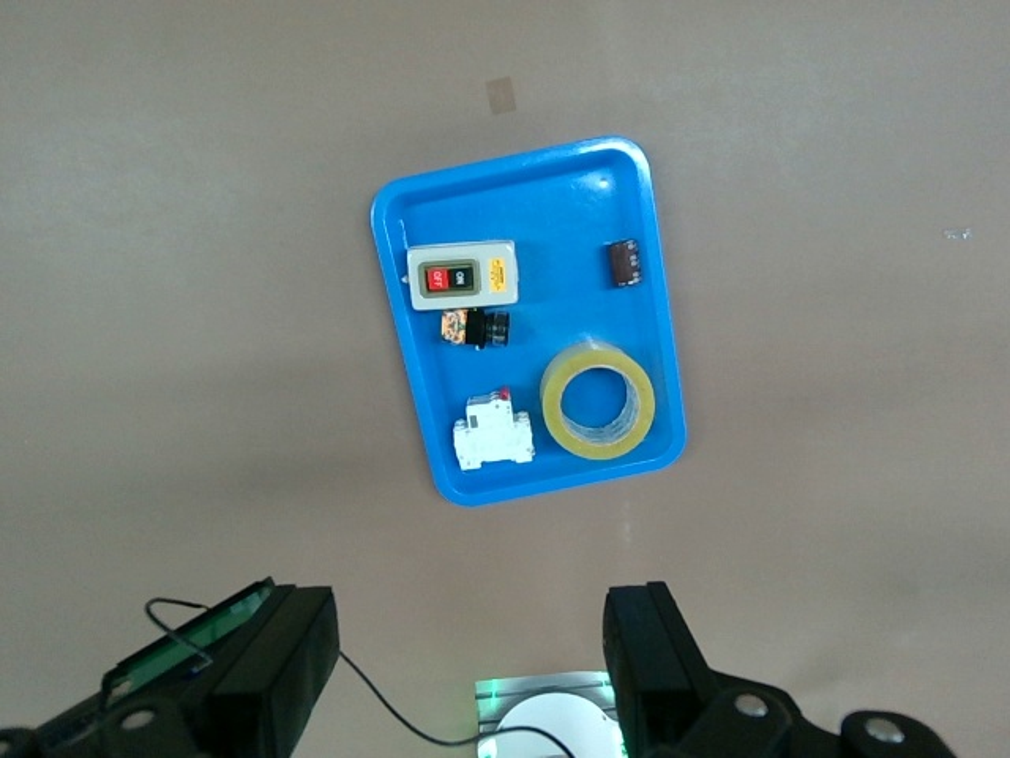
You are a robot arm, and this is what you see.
The real-world width of the blue tray is close to 26.1 centimeters.
In reality, the tape seen at <611, 441> is 11.9 centimeters wide.
The distance from the camera to the blue tray comes out to 59.1 centimeters.
The 3D distance between the blue tray seen at <565, 201> and the tape seen at <611, 441> comes to 23.9 centimeters.
